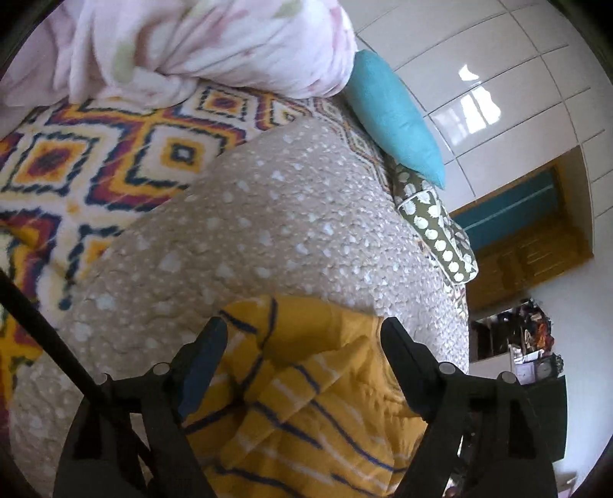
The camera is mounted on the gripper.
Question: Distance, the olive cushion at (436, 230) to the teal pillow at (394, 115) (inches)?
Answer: They're about 12.5 in apart.

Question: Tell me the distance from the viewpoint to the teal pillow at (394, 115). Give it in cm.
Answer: 44.4 cm, roughly.

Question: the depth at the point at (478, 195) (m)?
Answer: Somewhere near 1.673 m.

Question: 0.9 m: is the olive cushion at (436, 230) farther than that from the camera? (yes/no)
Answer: No

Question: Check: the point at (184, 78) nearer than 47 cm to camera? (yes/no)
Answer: Yes

